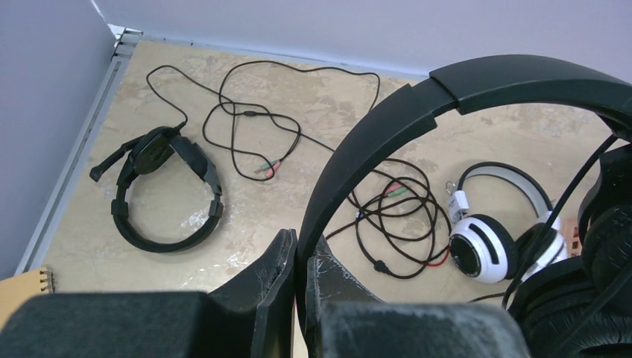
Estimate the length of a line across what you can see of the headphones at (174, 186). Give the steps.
Actual size ≈ 16.4 cm
Edges: (113, 218), (214, 166)
Size in the image = √((214 - 113)² + (218 - 166)²) = 114 px
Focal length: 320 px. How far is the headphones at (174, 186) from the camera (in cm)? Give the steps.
Depth = focal length · actual size / size in the image = 320 · 16.4 / 114 = 46.0 cm
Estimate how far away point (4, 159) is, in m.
0.458
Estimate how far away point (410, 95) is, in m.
0.087
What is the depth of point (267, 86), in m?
0.610
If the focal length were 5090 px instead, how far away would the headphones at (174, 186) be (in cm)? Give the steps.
Depth = focal length · actual size / size in the image = 5090 · 16.4 / 114 = 732.2 cm
